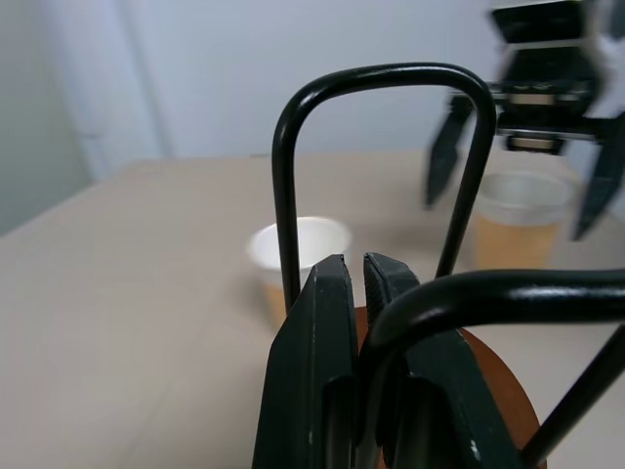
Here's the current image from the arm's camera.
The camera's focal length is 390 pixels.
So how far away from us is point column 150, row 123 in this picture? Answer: About 909 millimetres.
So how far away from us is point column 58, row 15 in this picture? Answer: About 831 millimetres.
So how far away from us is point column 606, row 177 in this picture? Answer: About 198 millimetres.
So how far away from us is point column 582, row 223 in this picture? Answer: About 197 millimetres.
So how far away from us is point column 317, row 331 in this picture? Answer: About 64 millimetres.
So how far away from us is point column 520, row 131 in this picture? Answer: About 228 millimetres.
